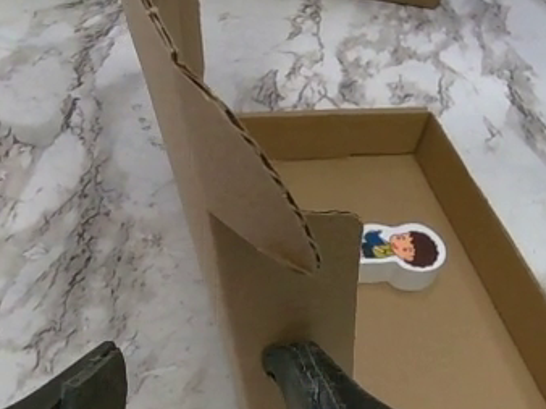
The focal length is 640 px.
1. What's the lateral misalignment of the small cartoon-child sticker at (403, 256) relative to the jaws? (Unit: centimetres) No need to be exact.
9 cm to the right, roughly.
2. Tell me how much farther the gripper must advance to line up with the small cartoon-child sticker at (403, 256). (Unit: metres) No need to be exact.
It's 0.11 m.
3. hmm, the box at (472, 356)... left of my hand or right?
Right, that's it.
